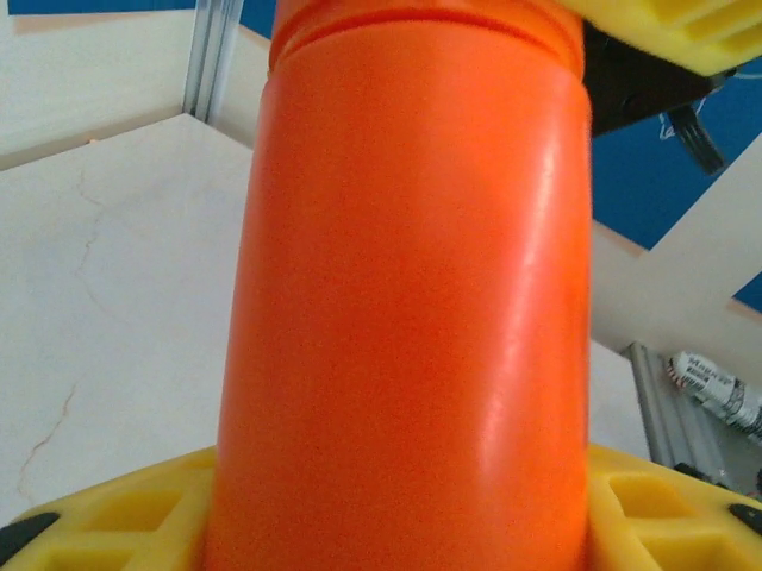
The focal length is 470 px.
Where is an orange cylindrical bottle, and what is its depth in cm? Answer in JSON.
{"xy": [406, 397], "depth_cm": 5.3}
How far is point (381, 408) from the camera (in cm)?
5.4
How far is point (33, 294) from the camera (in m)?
0.35
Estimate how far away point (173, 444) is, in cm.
30.9
